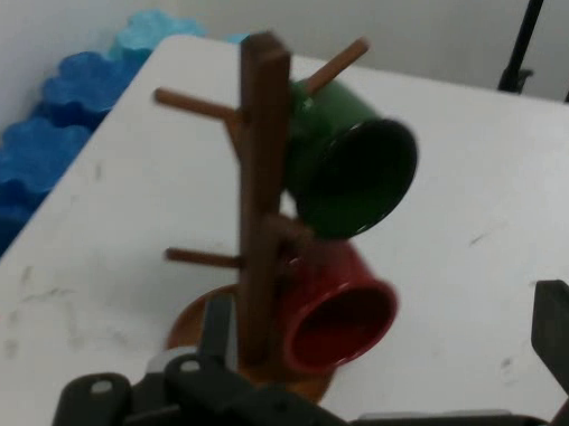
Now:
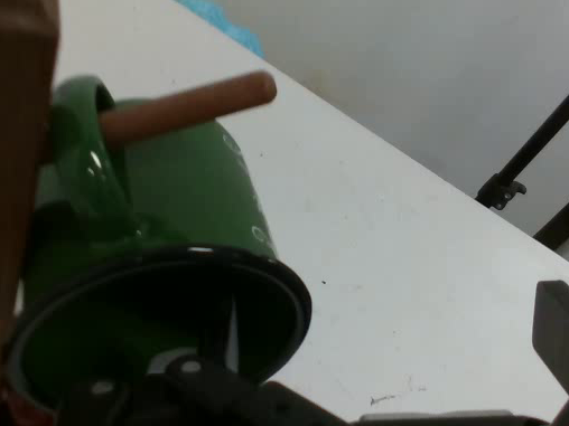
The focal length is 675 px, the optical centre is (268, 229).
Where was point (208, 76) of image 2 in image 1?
hidden
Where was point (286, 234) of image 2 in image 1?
hidden
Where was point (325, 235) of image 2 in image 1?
hidden
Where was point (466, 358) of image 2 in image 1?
[526, 195]
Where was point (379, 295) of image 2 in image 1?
[449, 178]
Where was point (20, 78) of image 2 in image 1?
[280, 81]
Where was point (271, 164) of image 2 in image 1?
hidden
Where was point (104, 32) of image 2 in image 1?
[190, 85]
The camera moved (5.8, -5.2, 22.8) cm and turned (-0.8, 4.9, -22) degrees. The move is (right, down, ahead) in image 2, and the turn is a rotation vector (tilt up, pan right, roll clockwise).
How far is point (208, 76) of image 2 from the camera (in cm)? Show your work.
In image 1: hidden, so can't triangulate
Estimated depth ≈ 63.6 cm
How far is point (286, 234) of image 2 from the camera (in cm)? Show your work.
In image 1: hidden, so can't triangulate
Estimated depth ≈ 54.6 cm
